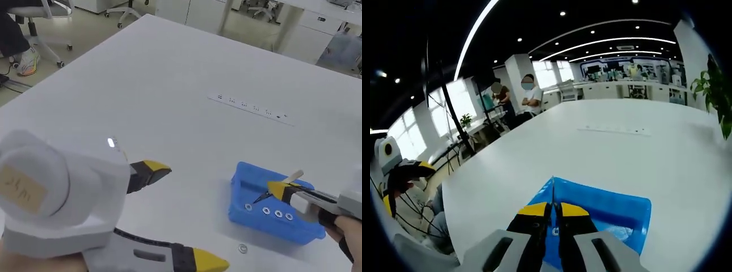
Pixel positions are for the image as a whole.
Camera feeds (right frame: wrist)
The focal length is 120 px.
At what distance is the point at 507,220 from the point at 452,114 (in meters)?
0.744

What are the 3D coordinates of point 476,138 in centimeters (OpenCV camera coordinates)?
(-173.5, -13.0, 230.9)

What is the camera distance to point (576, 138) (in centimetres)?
41.8

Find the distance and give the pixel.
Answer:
(526, 93)

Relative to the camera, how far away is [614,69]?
13.008ft

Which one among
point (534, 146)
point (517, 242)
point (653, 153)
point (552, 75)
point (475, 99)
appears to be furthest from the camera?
point (552, 75)

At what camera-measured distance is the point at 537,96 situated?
1.904 m

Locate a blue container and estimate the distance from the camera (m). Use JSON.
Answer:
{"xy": [618, 206], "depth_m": 0.139}

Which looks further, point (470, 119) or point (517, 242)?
point (470, 119)

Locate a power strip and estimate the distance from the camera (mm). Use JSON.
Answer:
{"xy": [613, 129], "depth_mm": 399}

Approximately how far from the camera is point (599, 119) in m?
0.516

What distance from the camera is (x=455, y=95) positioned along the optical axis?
2.779 metres

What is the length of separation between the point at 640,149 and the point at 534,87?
2027mm

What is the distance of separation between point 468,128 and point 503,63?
3.227 m

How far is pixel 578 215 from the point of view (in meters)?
0.075

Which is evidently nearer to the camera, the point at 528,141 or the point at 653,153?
the point at 653,153

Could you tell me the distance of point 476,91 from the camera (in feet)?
5.005

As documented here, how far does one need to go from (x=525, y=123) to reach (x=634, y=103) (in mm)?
758

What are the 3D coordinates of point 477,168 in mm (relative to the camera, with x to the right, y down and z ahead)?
(-308, 98, 416)

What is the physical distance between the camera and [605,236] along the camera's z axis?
0.046m
